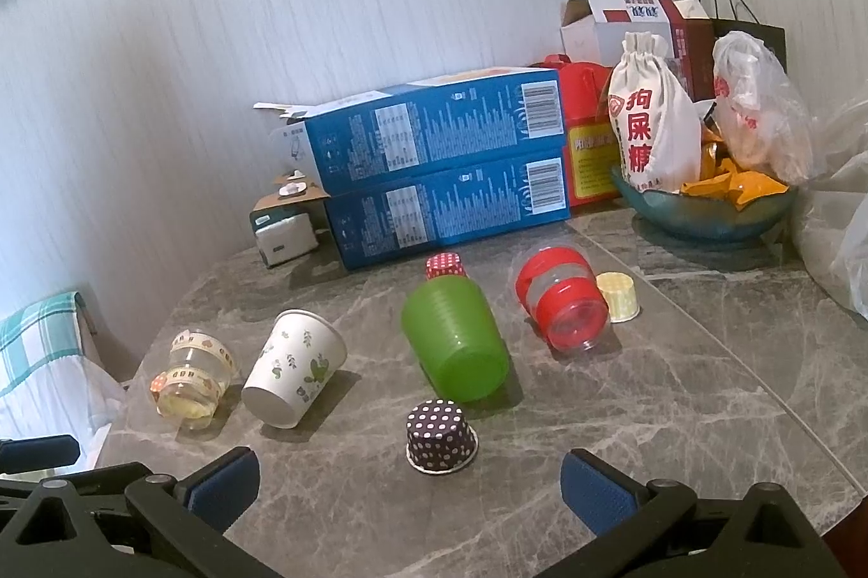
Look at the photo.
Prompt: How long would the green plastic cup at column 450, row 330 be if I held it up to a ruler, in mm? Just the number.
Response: 99

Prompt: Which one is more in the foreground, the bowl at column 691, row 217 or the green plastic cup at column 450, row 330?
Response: green plastic cup

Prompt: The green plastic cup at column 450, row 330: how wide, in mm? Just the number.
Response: 62

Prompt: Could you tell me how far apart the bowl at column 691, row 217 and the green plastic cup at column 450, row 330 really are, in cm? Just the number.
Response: 29.4

